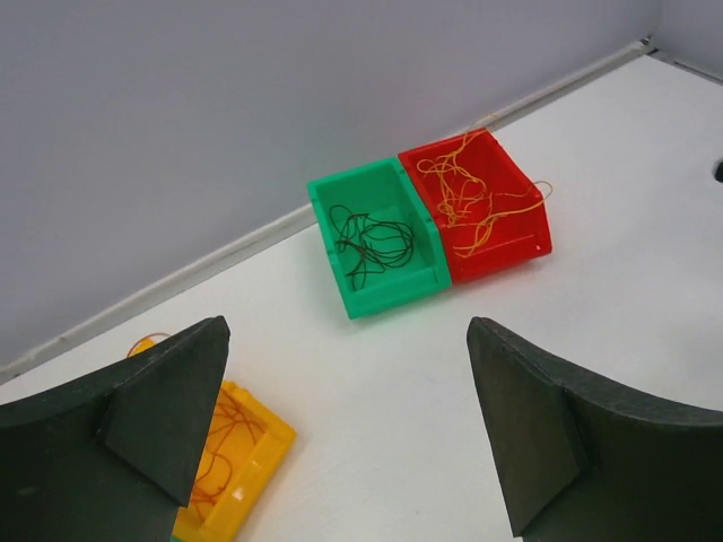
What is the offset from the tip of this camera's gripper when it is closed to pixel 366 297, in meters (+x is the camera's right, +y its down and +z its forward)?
(0.008, 0.006, 0.333)

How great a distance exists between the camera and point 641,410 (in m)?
0.069

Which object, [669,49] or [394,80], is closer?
[394,80]

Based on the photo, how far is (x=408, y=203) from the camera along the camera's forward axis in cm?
52.7

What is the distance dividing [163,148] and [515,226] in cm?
42.1

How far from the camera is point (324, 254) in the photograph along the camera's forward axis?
58.5cm

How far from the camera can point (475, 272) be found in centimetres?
49.0

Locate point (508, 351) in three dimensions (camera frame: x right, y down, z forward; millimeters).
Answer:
(36, 19, 110)

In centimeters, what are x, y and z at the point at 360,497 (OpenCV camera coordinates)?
(-0.4, 20.0, 39.9)

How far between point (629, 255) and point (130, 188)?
58.3 centimetres

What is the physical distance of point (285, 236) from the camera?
62.8cm

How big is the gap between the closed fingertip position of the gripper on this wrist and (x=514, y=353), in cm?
6.0

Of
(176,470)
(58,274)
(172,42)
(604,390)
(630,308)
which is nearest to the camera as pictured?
(604,390)

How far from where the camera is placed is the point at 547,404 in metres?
0.087

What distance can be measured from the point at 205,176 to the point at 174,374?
488mm

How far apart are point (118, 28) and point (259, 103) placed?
0.513 feet

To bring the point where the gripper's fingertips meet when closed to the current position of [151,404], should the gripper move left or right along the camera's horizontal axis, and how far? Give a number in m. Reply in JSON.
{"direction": "left", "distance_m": 0.041}

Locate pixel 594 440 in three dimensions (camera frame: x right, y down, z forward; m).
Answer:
(0.036, 0.026, 0.070)

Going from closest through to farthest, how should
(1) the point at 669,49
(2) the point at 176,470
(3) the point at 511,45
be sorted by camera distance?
(2) the point at 176,470 < (3) the point at 511,45 < (1) the point at 669,49

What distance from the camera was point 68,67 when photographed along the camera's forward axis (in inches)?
16.01

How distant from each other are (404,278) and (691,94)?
55.0cm

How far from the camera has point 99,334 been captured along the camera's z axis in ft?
1.864

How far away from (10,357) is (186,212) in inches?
11.99

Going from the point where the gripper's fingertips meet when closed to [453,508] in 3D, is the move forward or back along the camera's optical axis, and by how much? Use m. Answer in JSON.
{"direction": "forward", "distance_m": 0.231}

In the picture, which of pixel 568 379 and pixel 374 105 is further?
pixel 374 105

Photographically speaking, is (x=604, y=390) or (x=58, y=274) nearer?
(x=604, y=390)

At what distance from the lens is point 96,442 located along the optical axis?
7.7 cm
